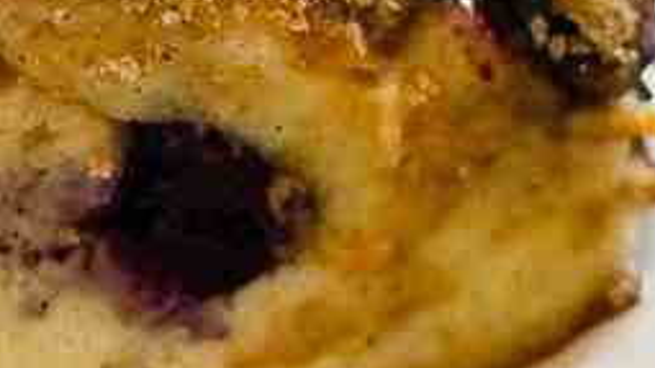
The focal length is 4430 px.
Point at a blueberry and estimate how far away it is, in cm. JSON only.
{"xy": [199, 217], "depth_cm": 28.9}
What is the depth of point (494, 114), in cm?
29.2
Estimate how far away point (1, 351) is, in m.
0.290
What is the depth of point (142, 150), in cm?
28.6
